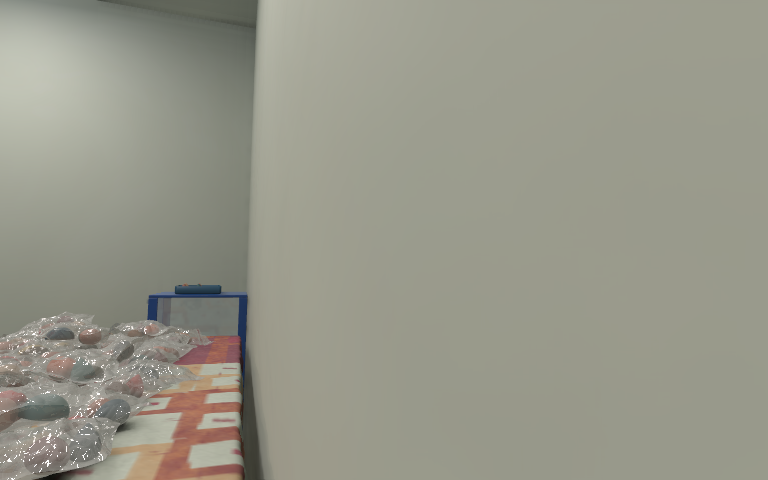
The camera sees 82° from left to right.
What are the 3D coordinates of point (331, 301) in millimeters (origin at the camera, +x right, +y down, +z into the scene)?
(-24, 28, 199)

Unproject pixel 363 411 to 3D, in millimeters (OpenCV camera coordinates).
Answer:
(-7, 56, 143)

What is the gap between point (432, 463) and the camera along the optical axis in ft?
0.30

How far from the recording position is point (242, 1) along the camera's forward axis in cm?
263.4

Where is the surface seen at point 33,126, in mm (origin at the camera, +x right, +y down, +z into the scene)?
(-1986, -643, 2490)

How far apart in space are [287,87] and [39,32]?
117.68 inches

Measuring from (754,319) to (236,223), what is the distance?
2922mm

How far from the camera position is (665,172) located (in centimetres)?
4.4

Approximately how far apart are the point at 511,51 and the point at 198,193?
2.92 metres

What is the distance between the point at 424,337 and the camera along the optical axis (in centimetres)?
9.9

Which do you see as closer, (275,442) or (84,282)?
(275,442)

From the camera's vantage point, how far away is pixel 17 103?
8.117 ft

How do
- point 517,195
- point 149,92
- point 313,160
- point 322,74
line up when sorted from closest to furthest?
1. point 517,195
2. point 322,74
3. point 313,160
4. point 149,92

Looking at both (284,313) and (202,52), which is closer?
(284,313)

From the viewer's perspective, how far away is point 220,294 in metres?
1.93

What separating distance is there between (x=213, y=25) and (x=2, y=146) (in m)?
1.39

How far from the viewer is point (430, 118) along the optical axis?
0.10m

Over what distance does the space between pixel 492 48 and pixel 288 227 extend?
13.28 inches

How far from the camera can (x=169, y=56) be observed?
2.74 metres

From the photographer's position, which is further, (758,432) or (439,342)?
(439,342)

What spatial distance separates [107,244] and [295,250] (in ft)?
8.87

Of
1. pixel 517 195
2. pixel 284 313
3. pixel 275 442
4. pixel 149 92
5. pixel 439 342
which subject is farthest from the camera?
pixel 149 92

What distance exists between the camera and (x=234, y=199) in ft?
9.18
